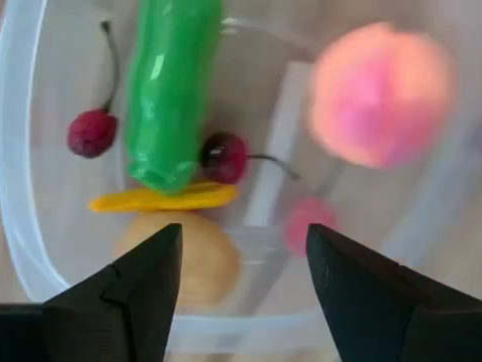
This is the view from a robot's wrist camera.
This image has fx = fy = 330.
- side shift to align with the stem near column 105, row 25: left: 5.6 centimetres
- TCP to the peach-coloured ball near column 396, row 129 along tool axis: 1.7 centimetres
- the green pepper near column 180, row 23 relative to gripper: left: 2.4 centimetres, then up: 6.9 centimetres, then forward: 2.5 centimetres
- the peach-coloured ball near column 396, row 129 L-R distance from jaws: right: 5.1 centimetres
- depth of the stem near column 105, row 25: 12.7 centimetres
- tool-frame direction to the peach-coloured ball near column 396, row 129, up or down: up
